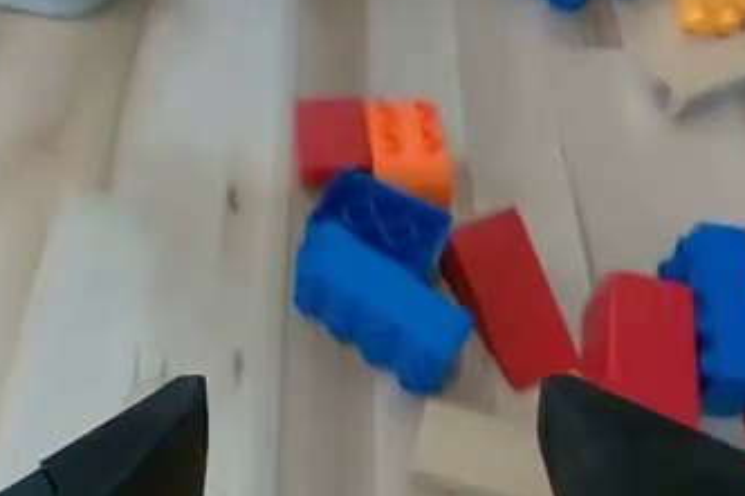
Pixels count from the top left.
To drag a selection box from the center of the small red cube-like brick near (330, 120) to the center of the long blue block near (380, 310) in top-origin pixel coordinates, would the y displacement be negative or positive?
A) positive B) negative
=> A)
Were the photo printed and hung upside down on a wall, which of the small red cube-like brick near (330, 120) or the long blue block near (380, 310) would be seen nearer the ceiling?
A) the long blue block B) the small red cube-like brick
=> A)
